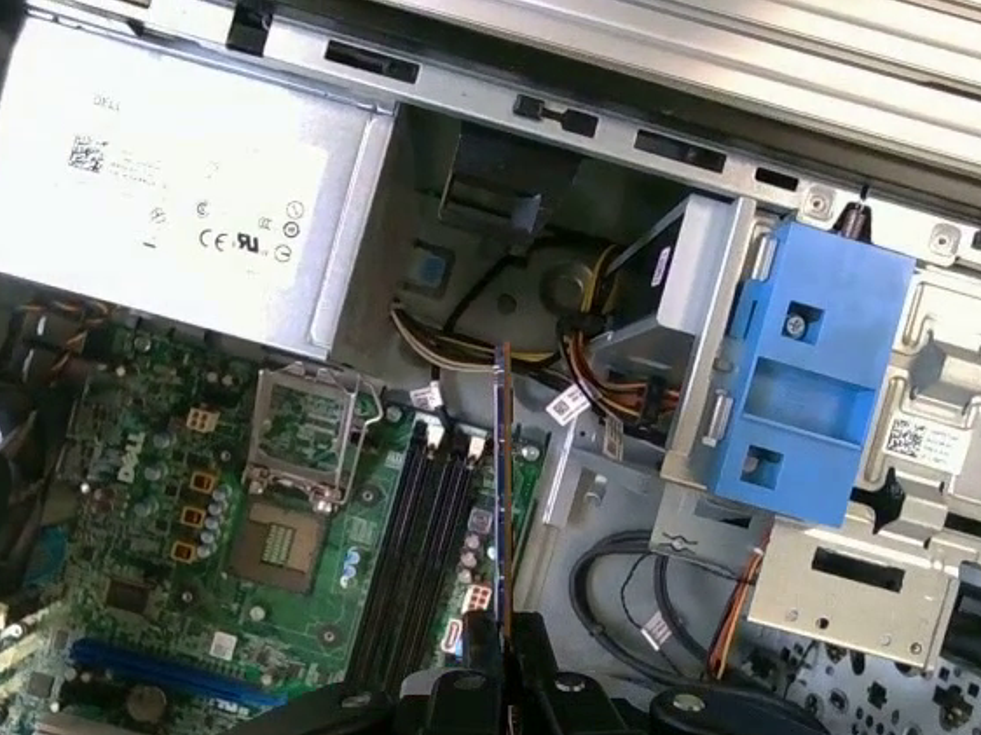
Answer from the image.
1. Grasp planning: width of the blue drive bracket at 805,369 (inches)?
That'd be about 1.8 in.
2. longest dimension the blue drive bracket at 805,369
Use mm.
Approximately 82 mm.
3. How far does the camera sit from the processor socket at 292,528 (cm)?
Somewhere near 35.0 cm.
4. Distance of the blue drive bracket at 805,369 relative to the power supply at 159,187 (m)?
roughly 0.198 m
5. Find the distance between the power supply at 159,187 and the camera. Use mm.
I'd estimate 206 mm.
